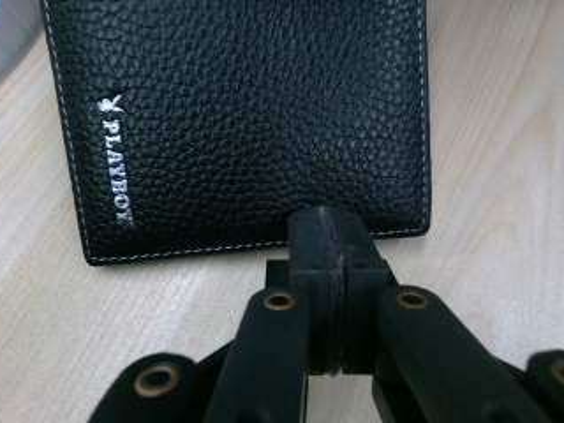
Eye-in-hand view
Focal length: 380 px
Input: Looking at this photo, is the surface at (x=16, y=110) or the surface at (x=501, y=319) farther from where the picture was taken?
Output: the surface at (x=16, y=110)
Input: What's the distance to the surface at (x=311, y=62) from the camera position? Roughly is fine.
Output: 108 mm
Input: For the log: distance between the surface at (x=337, y=267) and the surface at (x=499, y=36)? Roughly is fine.
Output: 122 mm
Input: Estimate the depth separation of the surface at (x=499, y=36) relative to the surface at (x=362, y=224). Roughly is fine.
Output: 51 mm
Input: How far away does the surface at (x=337, y=267) sit from the point where this was shot? Roughly is fine.
Output: 74 mm
Input: From the camera, how far is the surface at (x=392, y=30)? Roughly is fine.
Output: 108 mm
